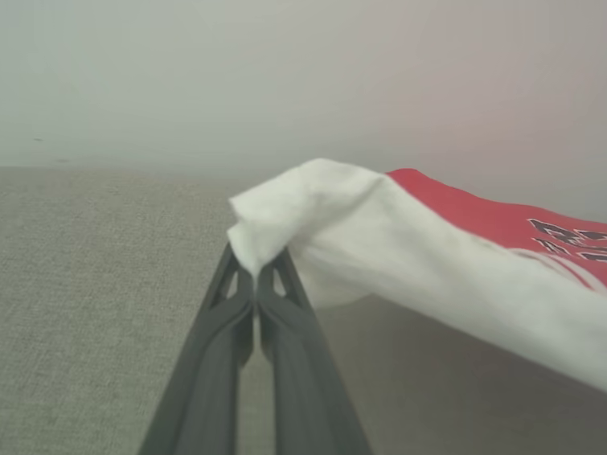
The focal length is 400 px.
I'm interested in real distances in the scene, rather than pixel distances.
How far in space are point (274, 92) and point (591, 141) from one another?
394 mm

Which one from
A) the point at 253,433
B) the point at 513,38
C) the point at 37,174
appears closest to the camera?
the point at 253,433

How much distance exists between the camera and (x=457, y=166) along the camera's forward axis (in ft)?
1.68

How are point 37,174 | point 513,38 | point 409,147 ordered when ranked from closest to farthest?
1. point 37,174
2. point 513,38
3. point 409,147

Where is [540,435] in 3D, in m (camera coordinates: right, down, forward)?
(0.116, 0.102, 0.199)

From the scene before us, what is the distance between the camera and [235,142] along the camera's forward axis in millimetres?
479

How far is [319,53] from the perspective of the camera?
1.368ft

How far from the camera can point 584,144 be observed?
500 mm

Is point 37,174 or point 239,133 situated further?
point 239,133

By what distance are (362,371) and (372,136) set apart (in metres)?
0.33

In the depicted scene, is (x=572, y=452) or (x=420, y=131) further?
(x=420, y=131)

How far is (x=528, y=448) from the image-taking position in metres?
0.19

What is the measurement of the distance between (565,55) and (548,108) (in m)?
0.06

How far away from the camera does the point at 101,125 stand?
0.46 metres

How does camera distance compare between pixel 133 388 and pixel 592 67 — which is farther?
pixel 592 67

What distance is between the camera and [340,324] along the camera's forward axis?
23.3cm

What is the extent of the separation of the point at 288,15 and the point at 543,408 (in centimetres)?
38.6

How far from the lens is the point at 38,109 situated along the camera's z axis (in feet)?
1.45

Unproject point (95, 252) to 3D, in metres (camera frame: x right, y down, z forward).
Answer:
(-0.138, 0.016, 0.250)

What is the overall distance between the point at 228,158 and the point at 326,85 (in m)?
0.15

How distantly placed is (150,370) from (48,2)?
40.0 centimetres

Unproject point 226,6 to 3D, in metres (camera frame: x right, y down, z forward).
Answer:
(-0.078, -0.224, 0.384)

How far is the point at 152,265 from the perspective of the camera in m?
0.25
